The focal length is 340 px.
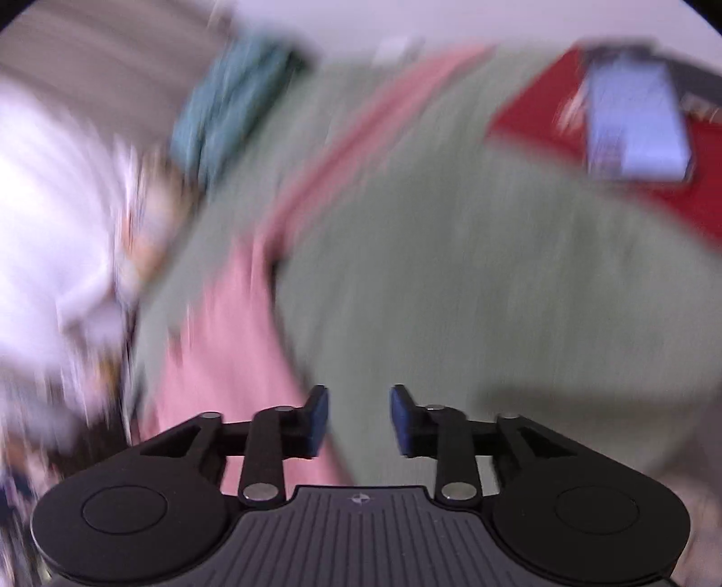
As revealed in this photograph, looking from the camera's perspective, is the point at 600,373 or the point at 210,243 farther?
the point at 210,243

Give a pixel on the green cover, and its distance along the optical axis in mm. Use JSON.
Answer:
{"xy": [474, 294], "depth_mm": 228}

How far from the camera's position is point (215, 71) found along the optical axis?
106.6 centimetres

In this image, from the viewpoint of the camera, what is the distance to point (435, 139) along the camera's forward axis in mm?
322

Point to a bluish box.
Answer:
[636,121]

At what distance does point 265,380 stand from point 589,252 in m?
0.33

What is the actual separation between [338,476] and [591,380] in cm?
19.5

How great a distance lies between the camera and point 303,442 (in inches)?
3.59

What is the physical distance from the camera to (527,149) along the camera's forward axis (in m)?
0.23

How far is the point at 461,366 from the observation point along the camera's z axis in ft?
0.70

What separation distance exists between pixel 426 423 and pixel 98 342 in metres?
2.90

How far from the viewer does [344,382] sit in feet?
0.94

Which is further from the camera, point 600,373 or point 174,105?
point 174,105

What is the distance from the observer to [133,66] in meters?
1.04

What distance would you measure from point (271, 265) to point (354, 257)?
18.0cm

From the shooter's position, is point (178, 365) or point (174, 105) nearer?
point (178, 365)

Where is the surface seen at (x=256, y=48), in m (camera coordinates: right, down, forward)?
(-0.408, -1.028, 0.957)

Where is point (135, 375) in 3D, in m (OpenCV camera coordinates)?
(-0.858, 0.232, 1.055)

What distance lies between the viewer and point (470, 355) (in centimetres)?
21.2
